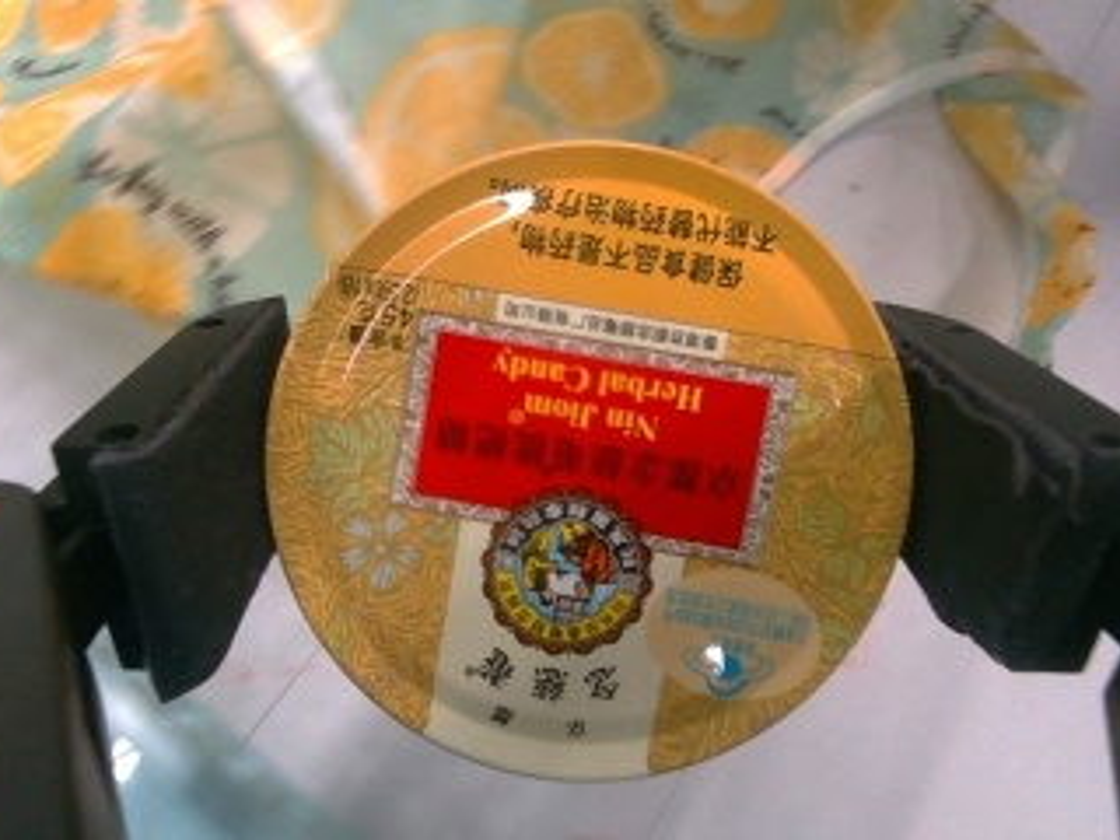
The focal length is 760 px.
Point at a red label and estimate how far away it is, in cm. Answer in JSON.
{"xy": [551, 418], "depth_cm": 7.6}
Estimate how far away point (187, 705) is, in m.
0.181
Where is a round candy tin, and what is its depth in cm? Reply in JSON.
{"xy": [589, 446], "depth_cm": 7.6}
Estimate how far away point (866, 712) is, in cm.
20.0
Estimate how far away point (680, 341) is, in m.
0.075
